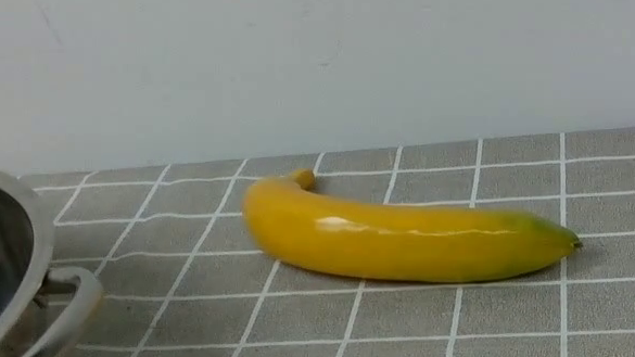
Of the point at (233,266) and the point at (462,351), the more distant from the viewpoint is the point at (233,266).
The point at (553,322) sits 39.5 cm from the camera.
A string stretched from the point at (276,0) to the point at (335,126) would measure 8.0 cm.
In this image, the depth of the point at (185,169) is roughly 60.0 cm.
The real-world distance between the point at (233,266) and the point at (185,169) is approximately 12.6 cm.
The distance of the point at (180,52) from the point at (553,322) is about 28.3 cm.
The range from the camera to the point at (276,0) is 55.2 cm.
